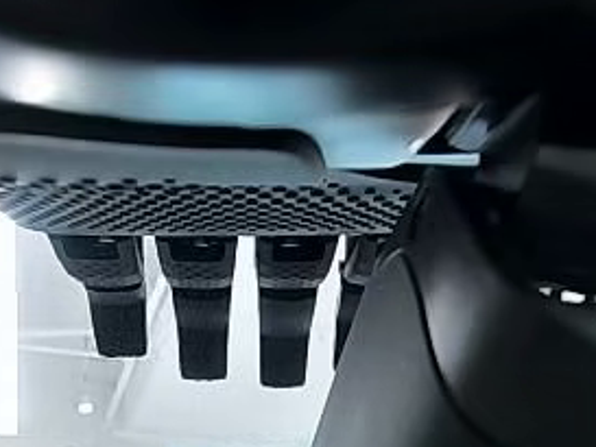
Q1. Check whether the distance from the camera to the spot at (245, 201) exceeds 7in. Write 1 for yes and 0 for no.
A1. 0

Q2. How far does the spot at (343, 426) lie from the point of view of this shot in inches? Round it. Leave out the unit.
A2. 3

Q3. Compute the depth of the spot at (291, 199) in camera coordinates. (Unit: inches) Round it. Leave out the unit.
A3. 3

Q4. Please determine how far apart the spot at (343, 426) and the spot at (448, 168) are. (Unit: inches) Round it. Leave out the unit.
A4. 1

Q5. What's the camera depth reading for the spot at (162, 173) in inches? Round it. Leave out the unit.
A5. 3

